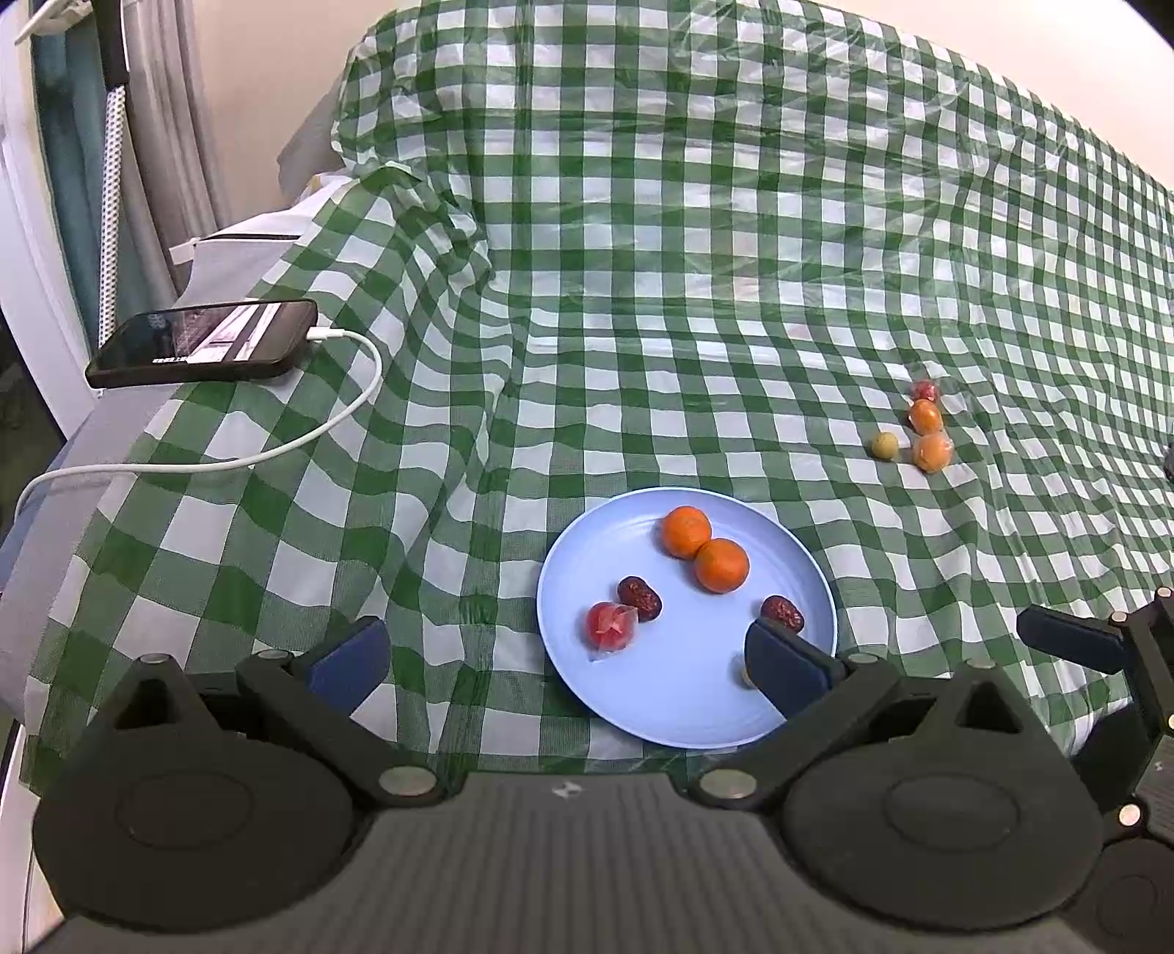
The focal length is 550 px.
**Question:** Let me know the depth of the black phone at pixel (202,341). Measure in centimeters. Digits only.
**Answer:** 27.3

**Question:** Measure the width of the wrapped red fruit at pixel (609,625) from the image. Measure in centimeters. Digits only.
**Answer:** 3.2

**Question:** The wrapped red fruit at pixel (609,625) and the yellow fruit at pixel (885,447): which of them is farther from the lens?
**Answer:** yellow fruit

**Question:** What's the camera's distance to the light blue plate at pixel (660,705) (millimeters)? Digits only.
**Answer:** 310

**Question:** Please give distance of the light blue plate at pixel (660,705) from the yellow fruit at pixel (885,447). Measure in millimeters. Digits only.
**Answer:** 342

